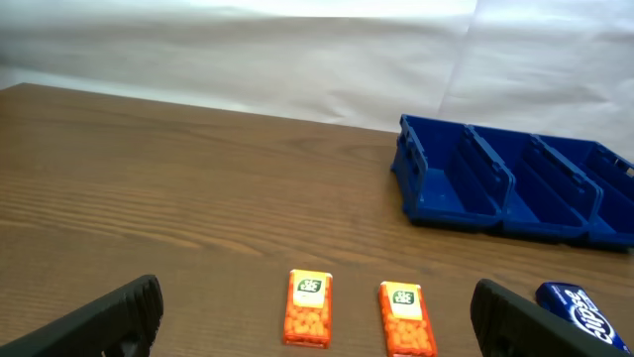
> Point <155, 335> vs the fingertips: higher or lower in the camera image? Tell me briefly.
Point <155, 335> is lower in the camera image.
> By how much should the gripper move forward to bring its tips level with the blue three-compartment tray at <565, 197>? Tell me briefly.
Estimated 0.28 m.
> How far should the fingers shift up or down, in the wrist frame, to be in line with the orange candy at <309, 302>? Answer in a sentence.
Move 0.14 m down.
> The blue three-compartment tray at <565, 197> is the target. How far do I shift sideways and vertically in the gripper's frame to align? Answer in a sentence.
The gripper should go 0.29 m right and 0.12 m down.
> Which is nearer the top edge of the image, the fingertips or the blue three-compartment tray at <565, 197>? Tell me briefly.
The blue three-compartment tray at <565, 197> is nearer the top of the image than the fingertips.
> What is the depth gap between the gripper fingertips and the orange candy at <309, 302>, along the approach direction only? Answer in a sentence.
It's 0.12 m.
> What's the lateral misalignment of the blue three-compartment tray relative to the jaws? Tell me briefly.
Looks like 0.29 m right.
